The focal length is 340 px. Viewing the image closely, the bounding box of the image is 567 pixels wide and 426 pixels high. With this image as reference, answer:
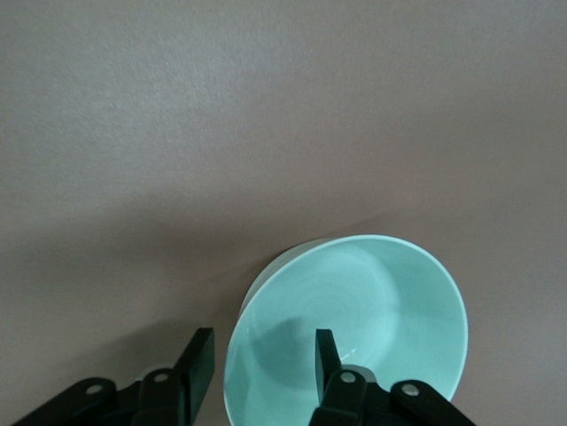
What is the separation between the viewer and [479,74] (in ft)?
0.657

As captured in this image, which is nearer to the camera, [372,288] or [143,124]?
[143,124]

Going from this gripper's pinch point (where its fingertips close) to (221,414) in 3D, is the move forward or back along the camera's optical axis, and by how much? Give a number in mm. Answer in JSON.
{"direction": "forward", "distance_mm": 28}

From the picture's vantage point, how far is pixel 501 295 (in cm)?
23.1

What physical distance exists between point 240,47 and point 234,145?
0.154 feet

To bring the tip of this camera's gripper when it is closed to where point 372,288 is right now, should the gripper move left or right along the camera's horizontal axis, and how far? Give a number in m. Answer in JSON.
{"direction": "right", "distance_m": 0.061}

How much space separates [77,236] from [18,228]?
0.024 metres

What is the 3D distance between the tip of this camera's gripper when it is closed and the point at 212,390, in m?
0.052

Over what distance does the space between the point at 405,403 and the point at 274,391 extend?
0.106 meters

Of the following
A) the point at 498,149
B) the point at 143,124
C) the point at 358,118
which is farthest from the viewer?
the point at 498,149

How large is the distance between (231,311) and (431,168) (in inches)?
5.54

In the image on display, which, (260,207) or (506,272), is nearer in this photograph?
(260,207)

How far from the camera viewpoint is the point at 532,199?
224mm

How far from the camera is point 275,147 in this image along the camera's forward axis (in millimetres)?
177

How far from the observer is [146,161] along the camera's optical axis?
0.532ft

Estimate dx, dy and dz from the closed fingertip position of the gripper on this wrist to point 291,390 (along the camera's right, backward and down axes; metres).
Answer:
(0.013, -0.032, 0.037)

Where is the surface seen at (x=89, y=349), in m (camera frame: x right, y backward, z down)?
(-0.098, -0.169, 0.066)

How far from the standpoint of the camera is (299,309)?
192mm

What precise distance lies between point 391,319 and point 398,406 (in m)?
0.105

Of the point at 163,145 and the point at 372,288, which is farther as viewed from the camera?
the point at 372,288

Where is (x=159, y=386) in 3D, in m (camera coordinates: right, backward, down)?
(-0.041, -0.110, 0.055)

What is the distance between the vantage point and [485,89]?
0.666 ft

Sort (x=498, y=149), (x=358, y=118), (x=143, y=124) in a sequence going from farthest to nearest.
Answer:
(x=498, y=149) → (x=358, y=118) → (x=143, y=124)

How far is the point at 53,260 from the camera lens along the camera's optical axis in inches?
6.25

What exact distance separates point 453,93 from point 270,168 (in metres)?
0.116

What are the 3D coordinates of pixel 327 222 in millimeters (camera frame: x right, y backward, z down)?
(23, -190, 3)

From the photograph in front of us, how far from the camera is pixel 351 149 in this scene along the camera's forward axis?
0.187 metres
